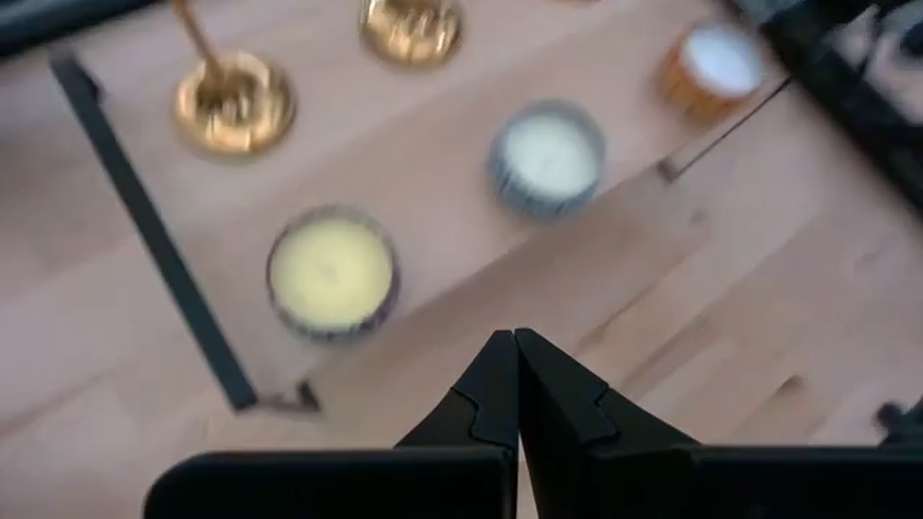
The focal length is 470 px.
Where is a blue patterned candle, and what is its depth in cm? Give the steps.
Position in the image: (545, 153)
Edges: (493, 181), (600, 138)
Span in pixels = √((600 − 493)² + (181 − 138)²) = 115 px
Real span ≈ 6.4 cm
Distance = focal length × real span ÷ span in pixels = 470 × 6.4 ÷ 115 = 26.2 cm
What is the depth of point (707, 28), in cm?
29.2
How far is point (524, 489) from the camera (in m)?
0.368
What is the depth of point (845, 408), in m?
0.425
